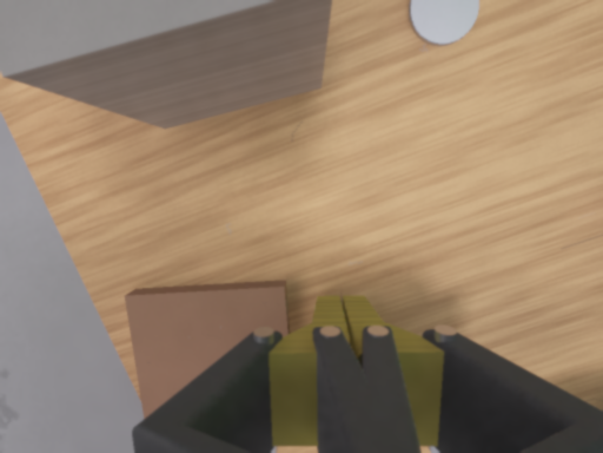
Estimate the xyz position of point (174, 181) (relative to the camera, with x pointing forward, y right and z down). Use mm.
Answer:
(99, -39, -14)

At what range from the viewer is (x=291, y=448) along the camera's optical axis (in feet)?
0.367

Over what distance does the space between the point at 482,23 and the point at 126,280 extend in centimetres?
13.0

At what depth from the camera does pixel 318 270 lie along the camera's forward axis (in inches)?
4.01

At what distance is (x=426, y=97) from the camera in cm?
9.3

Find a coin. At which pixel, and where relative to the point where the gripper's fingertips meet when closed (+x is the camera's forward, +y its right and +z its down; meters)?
[442, 19], offset (-0.015, 0.026, -0.090)

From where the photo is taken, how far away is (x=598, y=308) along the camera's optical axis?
0.101 meters

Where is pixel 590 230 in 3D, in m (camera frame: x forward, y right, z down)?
(0.098, 0.087, 0.001)

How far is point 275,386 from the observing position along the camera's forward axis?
72 millimetres

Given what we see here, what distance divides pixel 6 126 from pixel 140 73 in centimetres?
7.6

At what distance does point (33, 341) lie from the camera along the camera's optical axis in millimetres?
109

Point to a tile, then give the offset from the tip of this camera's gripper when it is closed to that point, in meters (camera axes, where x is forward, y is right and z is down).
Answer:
[196,329], offset (-0.004, -0.045, -0.002)

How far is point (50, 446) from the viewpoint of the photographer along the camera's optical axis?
11.5cm

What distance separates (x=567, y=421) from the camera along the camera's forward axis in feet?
0.160
